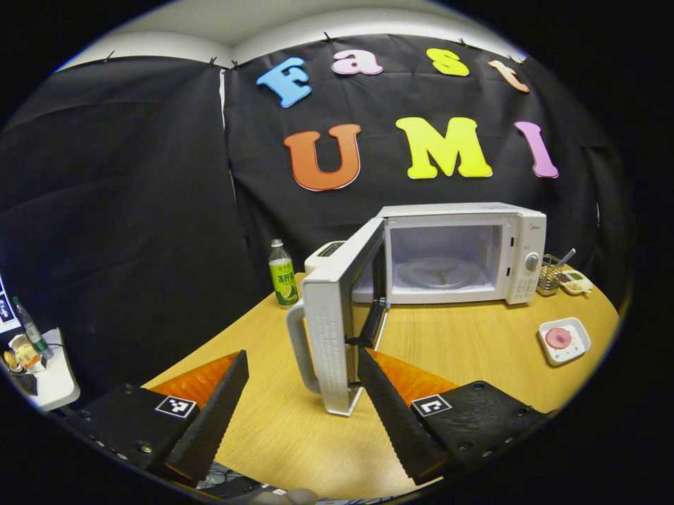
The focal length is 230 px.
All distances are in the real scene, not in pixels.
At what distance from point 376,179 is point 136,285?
3.060 ft

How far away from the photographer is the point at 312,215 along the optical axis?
811mm

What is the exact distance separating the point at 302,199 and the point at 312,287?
692mm

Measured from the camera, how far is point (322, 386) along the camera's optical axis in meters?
0.207

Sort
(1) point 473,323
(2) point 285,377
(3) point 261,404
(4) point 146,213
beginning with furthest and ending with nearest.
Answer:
(4) point 146,213 → (1) point 473,323 → (2) point 285,377 → (3) point 261,404

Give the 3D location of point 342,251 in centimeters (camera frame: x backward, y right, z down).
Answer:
(-24.6, 0.7, -0.1)

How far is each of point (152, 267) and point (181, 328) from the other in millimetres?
280

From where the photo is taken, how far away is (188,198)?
635 millimetres

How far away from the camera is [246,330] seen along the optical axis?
0.456 meters

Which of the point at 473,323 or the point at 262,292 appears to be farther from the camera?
the point at 262,292

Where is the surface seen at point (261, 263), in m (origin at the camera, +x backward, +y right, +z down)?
(-0.889, -0.311, 0.051)

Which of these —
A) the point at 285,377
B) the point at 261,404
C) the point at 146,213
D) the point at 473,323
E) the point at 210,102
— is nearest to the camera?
the point at 261,404

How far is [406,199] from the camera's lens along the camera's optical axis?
753mm

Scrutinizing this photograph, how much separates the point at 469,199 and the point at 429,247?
0.311m

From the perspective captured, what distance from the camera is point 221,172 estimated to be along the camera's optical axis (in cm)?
72.4

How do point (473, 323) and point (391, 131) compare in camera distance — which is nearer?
point (473, 323)

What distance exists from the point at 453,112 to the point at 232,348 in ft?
3.619

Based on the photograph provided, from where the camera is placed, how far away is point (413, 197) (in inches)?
29.33

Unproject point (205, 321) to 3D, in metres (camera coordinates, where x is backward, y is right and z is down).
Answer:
(-0.708, -0.492, 0.301)

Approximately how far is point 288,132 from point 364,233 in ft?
2.279

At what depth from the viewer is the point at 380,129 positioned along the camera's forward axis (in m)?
0.706

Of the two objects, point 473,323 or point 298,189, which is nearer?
point 473,323

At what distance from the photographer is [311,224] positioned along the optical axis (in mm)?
817
